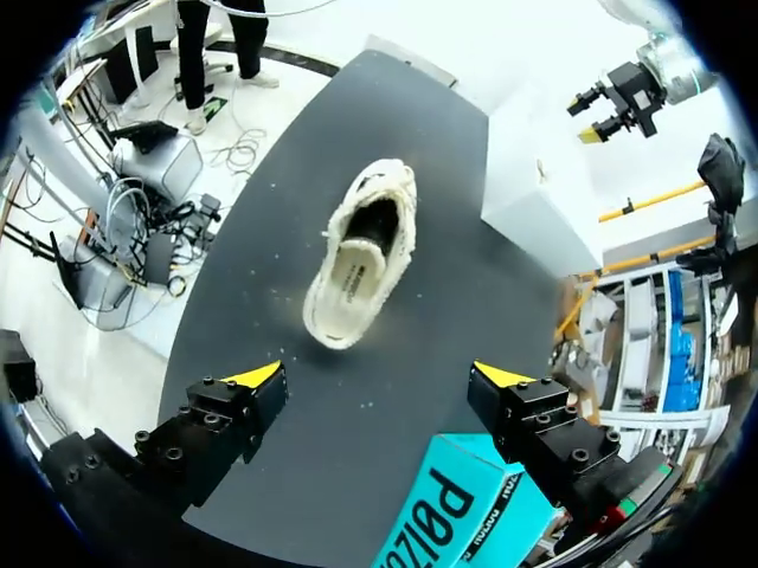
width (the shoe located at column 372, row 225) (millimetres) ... 84
